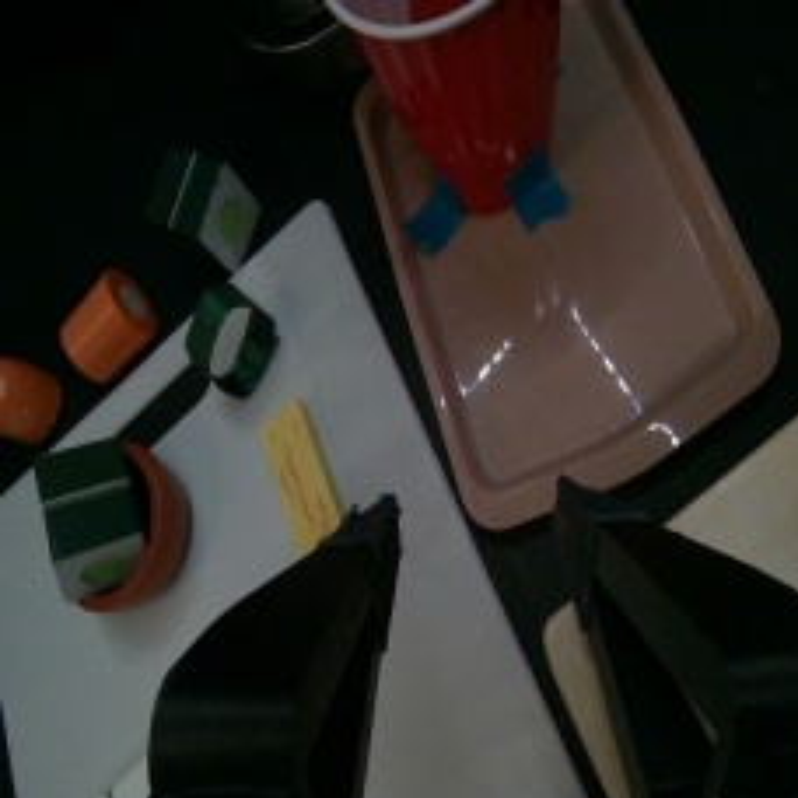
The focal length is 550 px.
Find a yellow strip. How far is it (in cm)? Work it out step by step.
Pixel: (302, 474)
Endpoints: (278, 484), (328, 467)
Size in the image = sqrt((328 - 278)^2 + (484 - 467)^2) = 53 px
Real size ≈ 2.8 cm
Distance from the camera = focal length * real size / size in the image = 550 * 2.8 / 53 = 29.1 cm
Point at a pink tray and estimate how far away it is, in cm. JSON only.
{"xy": [666, 334], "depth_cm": 24.9}
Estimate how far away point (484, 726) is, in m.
0.236
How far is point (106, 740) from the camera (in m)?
0.292
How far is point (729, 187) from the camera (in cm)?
25.5
